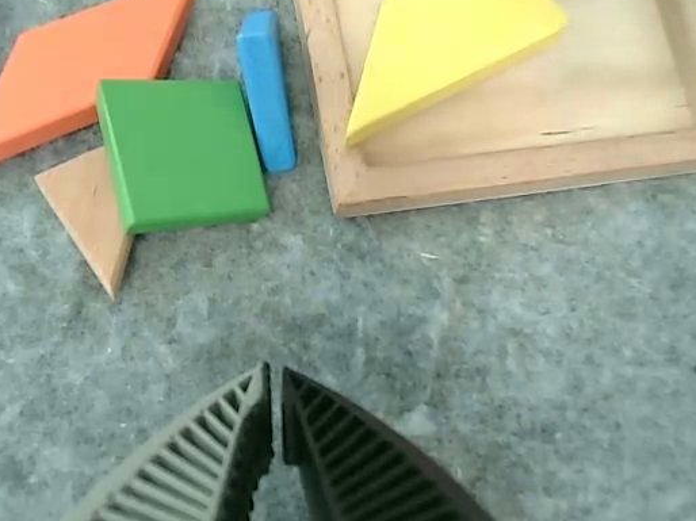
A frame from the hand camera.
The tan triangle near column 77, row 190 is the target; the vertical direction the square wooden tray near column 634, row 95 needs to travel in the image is down.
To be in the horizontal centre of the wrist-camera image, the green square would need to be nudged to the right.
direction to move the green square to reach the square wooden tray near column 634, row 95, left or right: right
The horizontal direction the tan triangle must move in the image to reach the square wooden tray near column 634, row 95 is right.
